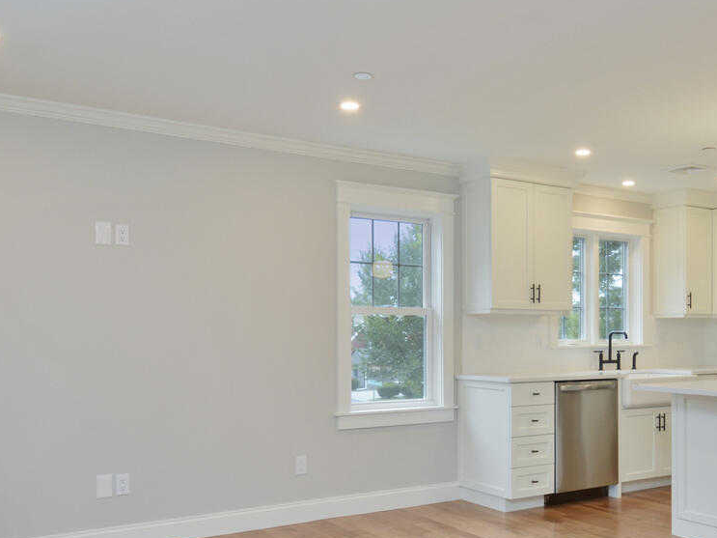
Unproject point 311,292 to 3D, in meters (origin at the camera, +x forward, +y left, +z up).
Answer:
(5.45, 0.27, -0.17)

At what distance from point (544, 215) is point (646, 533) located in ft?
7.93

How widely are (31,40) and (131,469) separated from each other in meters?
2.34

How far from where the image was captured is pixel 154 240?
16.4 feet

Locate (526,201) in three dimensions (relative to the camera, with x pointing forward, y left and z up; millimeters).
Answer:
(5934, -1244, 477)

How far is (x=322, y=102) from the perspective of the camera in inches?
180

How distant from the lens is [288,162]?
5448 mm

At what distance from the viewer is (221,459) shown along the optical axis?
16.7 feet

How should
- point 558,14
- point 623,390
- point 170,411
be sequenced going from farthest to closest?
point 623,390, point 170,411, point 558,14

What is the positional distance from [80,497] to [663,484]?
4.24 meters

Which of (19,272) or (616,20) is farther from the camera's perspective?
(19,272)

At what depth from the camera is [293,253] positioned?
5406mm

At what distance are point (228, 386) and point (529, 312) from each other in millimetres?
2244

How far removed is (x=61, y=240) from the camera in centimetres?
477

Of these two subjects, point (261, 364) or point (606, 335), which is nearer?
point (261, 364)

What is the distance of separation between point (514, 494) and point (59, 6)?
3.90 meters

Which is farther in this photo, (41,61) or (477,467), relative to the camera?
(477,467)

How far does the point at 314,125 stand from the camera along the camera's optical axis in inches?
199

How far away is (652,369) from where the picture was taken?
6.87m

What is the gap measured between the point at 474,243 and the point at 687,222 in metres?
2.10

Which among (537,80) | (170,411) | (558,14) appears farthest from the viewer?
(170,411)

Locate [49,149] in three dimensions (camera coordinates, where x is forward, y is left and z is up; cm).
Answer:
(480, 161, 62)

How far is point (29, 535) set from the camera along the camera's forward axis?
457 centimetres
